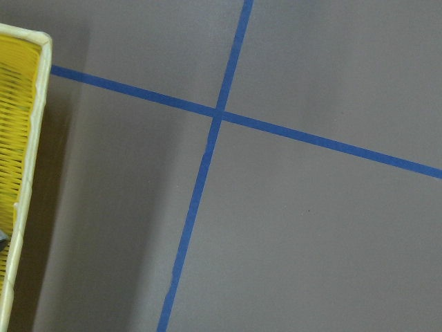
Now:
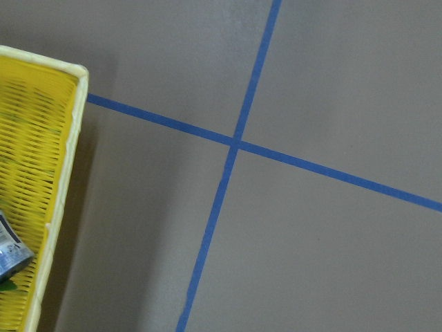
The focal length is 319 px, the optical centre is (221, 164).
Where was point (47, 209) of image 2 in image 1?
[18, 190]
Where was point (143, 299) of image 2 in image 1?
[128, 282]
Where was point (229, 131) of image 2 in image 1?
[211, 101]
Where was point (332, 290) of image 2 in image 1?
[326, 266]
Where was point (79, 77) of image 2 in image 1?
[41, 45]
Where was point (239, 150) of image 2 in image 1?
[223, 121]
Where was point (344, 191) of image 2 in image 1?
[336, 162]
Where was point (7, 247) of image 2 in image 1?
out of view
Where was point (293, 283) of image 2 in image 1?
[284, 260]
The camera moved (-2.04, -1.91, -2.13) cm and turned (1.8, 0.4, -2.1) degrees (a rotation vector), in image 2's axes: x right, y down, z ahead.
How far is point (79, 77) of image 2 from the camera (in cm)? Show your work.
Match in image 1: (41, 45)
Lens distortion: small
With the camera's turn undone = (41, 45) rotated by (-1.8, -0.4, 2.1) degrees = (44, 49)
Parallax in x = 44 − 79 = -35 px
Pixels from centre = 44 − 221 = -177 px
Depth = (focal length × move right − pixels from centre × move ahead) / parallax = (319 × (-2.04) − (-177) × (-2.13)) / (-35) = (-650.76 − 377.01) / (-35) = -1027.77 / (-35) = 29.4 cm
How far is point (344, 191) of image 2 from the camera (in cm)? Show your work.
Match in image 1: (336, 162)
Lens distortion: small
With the camera's turn undone = (336, 162) rotated by (-1.8, -0.4, 2.1) degrees = (333, 176)
Parallax in y = 176 − 191 = -15 px
Pixels from centre = 176 − 164 = 12 px
Depth = (focal length × move down − pixels from centre × move ahead) / parallax = (319 × (-1.91) − 12 × (-2.13)) / (-15) = (-609.29 − (-25.56)) / (-15) = -583.73 / (-15) = 38.9 cm
